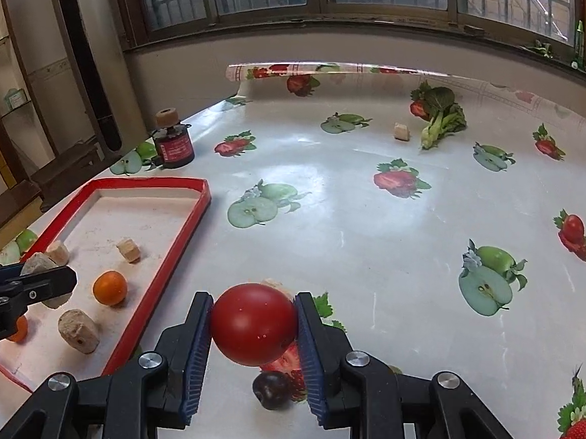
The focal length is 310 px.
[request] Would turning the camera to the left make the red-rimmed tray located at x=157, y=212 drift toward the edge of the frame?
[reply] no
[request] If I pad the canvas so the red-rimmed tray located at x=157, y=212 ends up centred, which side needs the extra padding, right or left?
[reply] left
